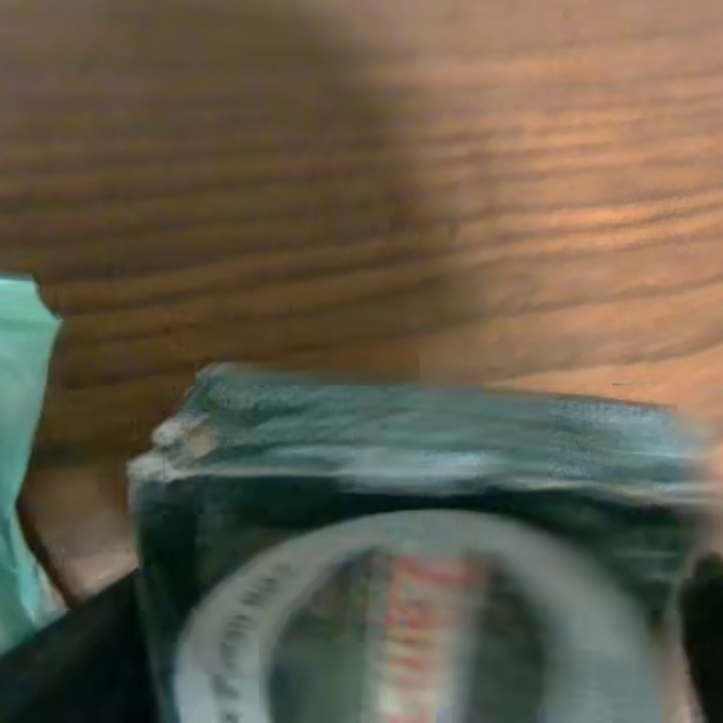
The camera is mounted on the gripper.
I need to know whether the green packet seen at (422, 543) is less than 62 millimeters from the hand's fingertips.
Yes.
